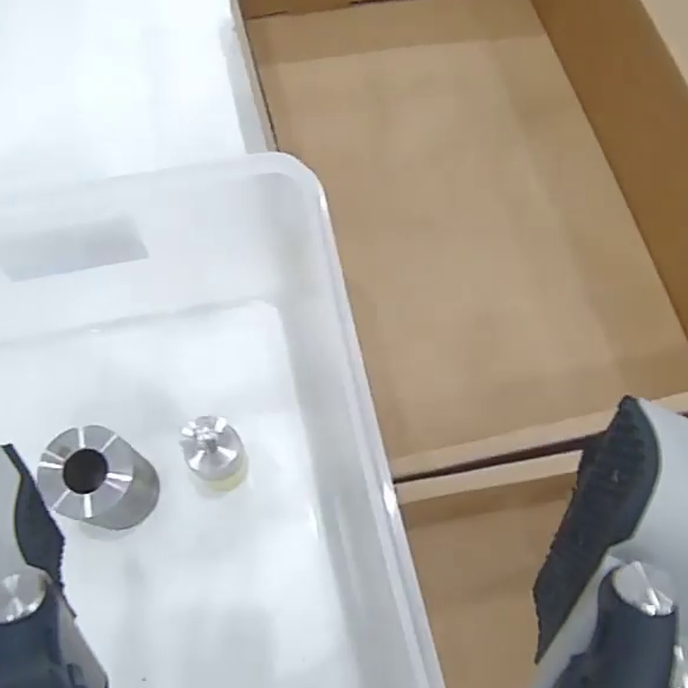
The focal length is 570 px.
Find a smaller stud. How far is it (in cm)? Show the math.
Position in the image: (213, 450)
Edges: (188, 465), (240, 439)
Span in pixels = √((240 - 188)² + (465 - 439)²) = 58 px
Real span ≈ 2.3 cm
Distance from the camera = focal length × real span / span in pixels = 570 × 2.3 / 58 = 22.6 cm
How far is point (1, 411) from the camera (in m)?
0.28
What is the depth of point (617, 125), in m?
0.33
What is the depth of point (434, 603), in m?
0.27
